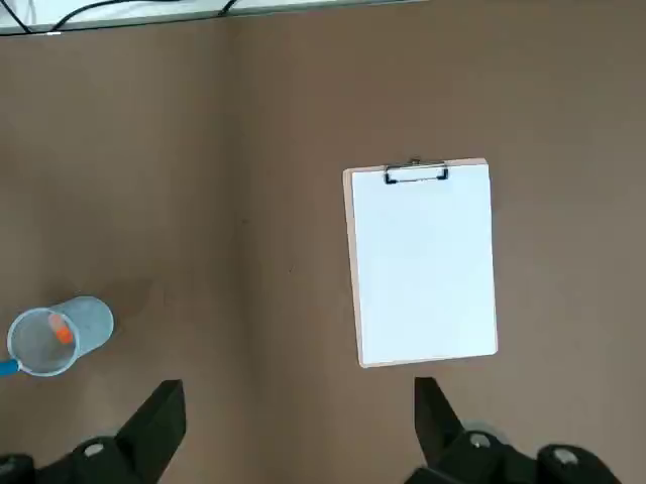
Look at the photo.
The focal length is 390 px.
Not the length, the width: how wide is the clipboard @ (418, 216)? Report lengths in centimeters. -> 22.1 centimeters
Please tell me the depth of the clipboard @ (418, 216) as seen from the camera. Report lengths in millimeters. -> It's about 596 millimeters away.
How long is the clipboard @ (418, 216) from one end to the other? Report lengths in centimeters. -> I'd put the clipboard @ (418, 216) at 31.5 centimeters.
